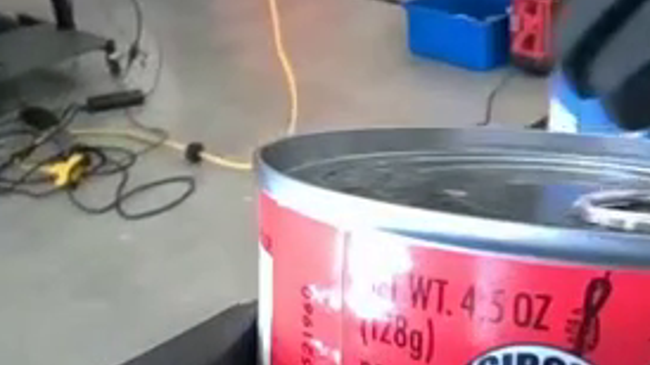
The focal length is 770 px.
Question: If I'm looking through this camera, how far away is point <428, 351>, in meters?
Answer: 0.074 m.

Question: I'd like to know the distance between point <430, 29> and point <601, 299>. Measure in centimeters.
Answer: 307.6 cm.

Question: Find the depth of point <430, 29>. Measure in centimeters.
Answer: 305.4 cm.

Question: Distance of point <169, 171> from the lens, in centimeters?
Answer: 241.9 cm.

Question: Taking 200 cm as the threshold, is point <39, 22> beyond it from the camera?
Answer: Yes.

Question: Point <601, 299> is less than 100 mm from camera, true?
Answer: Yes.

